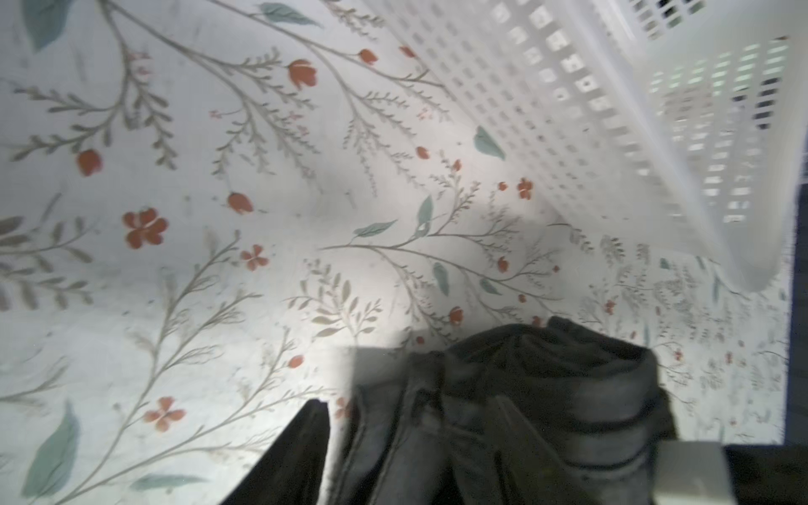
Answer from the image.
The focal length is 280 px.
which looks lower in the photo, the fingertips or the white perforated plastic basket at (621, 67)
The fingertips are lower in the photo.
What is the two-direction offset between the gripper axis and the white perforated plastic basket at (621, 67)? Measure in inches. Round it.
Move the gripper 3 inches to the right and 4 inches up.
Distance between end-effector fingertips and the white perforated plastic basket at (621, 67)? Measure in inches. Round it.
Distance is 6 inches.
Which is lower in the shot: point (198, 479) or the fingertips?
In the shot, point (198, 479) appears lower than the fingertips.
